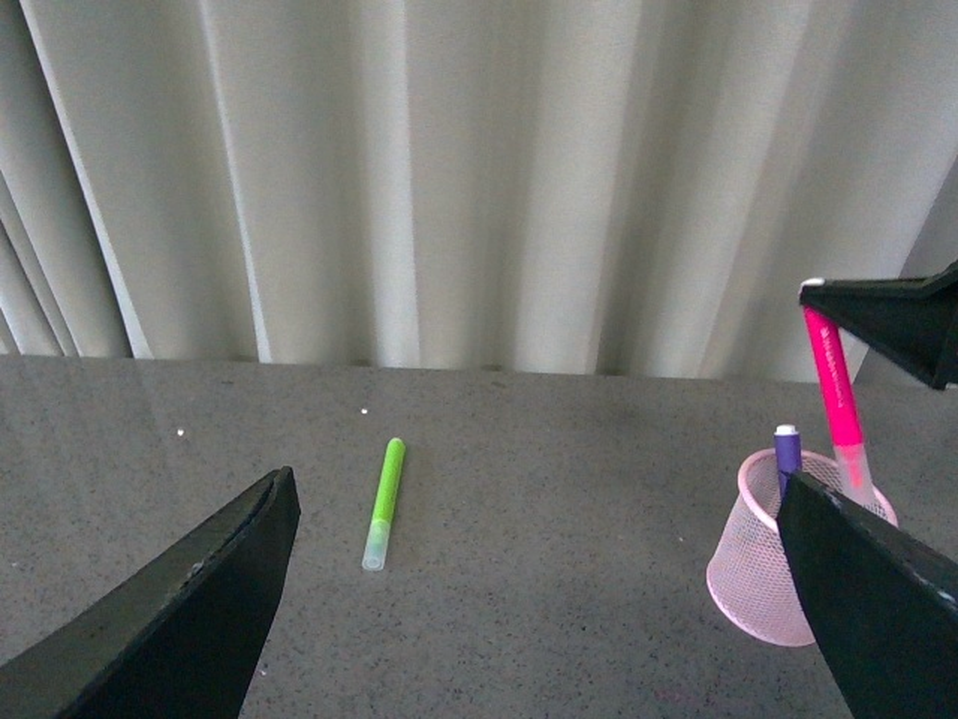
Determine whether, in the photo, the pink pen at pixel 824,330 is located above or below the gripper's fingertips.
above
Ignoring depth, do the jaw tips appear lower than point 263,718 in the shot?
no
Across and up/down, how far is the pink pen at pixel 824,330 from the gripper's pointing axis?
0.159 meters to the right, then 0.058 meters down
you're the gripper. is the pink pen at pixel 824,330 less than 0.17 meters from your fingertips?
no
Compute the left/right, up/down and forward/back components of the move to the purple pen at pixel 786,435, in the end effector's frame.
0.194 meters to the right, then 0.164 meters down, then 0.238 meters forward
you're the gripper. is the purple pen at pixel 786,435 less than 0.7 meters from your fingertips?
yes
